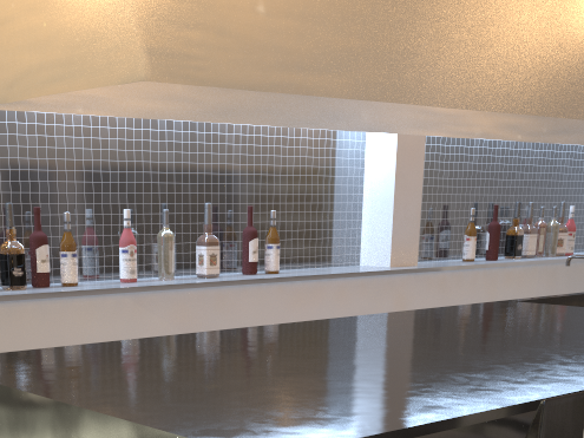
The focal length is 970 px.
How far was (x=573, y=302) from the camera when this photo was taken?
9.14ft

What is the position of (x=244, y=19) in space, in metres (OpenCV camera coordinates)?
(-0.06, -0.24, 1.36)

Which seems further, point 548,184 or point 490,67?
point 548,184

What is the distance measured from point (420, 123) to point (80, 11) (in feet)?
3.62

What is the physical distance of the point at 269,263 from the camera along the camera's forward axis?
2.83 meters

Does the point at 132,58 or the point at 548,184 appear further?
the point at 548,184

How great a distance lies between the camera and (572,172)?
4059mm

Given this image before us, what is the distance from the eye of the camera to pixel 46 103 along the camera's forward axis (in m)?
1.65

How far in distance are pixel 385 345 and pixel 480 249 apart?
2.00m

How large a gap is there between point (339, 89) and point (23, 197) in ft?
3.82

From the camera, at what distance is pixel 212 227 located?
2.82 metres

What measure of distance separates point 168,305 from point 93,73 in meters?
1.19

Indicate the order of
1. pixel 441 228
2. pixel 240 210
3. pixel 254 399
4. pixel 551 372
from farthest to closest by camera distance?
pixel 441 228 → pixel 240 210 → pixel 551 372 → pixel 254 399

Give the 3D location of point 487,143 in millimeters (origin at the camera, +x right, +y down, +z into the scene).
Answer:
(668, -230, 3673)

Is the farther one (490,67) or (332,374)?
(490,67)

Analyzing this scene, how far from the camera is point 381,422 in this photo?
111 centimetres

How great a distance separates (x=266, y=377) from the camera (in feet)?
4.60

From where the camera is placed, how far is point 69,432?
1.19 meters

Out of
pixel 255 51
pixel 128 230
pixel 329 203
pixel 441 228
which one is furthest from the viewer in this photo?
pixel 441 228

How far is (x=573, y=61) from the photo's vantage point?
189 cm

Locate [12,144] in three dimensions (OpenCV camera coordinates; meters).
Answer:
(-0.66, -0.17, 2.39)

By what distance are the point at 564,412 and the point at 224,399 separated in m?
0.41

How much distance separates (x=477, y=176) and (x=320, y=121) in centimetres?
166
